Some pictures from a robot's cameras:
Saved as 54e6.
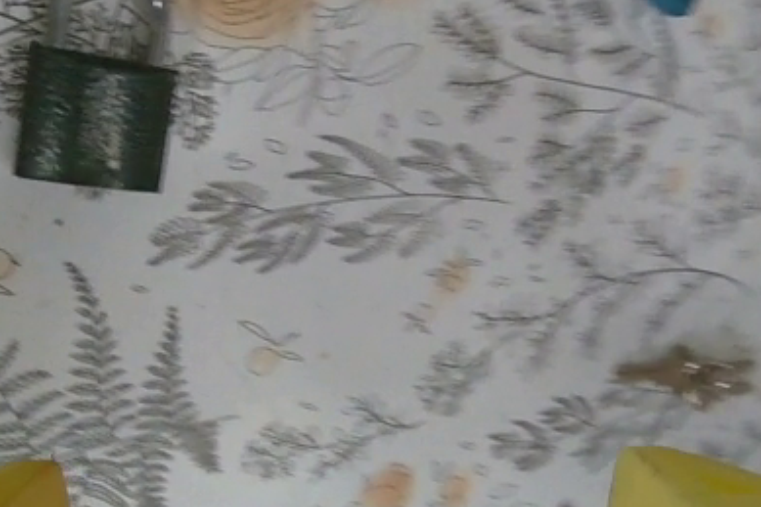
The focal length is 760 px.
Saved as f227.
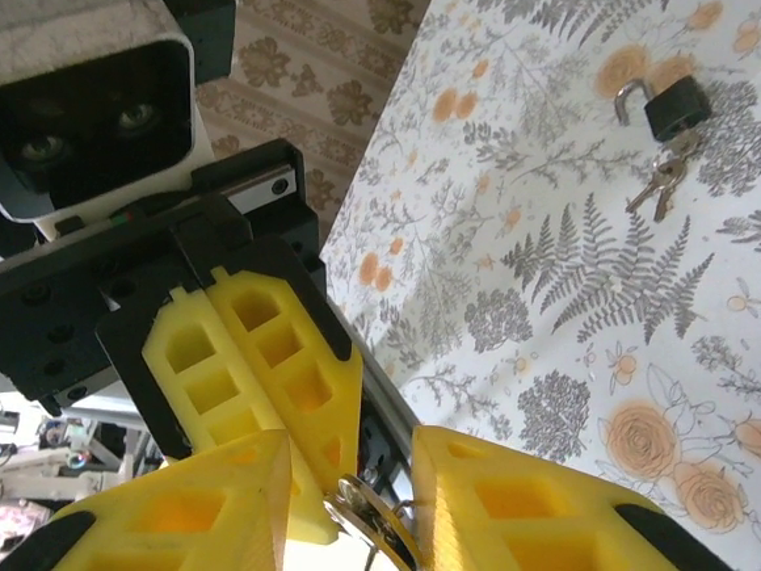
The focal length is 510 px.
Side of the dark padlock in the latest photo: right.
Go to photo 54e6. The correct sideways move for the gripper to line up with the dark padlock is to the left.
